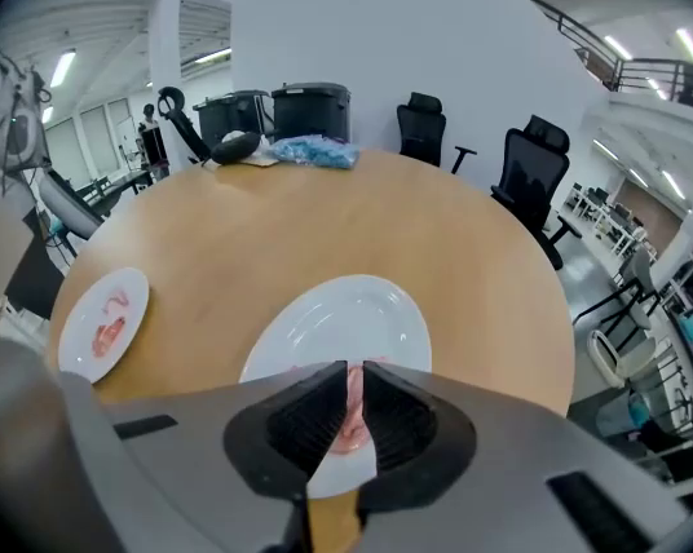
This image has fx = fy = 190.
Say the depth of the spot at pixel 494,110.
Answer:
1.251 meters.
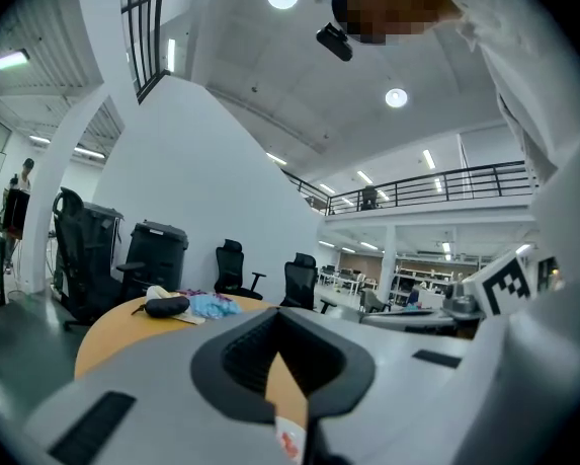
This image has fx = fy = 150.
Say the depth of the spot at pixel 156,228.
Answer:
1.112 meters.
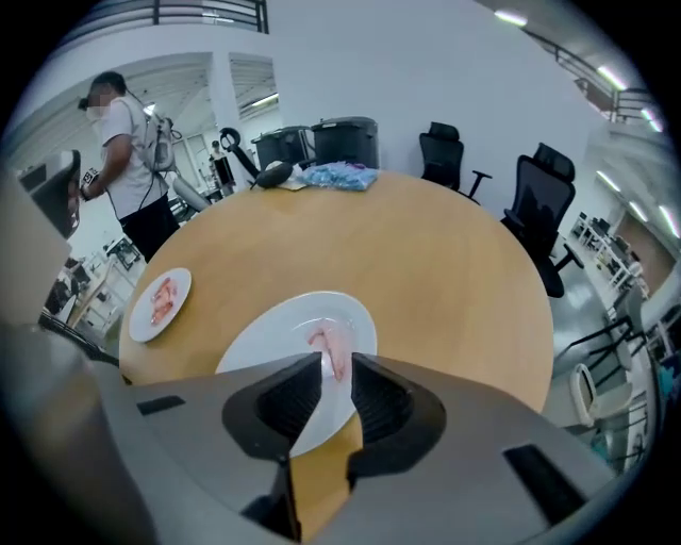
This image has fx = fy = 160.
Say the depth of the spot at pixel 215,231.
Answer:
0.340 meters.
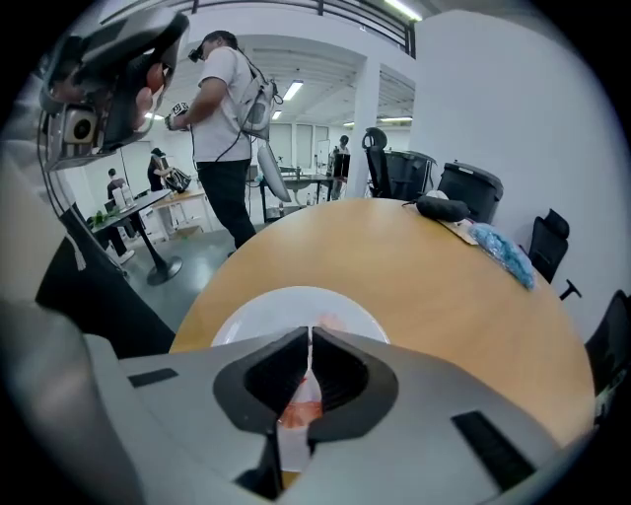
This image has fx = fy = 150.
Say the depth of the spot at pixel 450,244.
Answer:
0.278 meters.
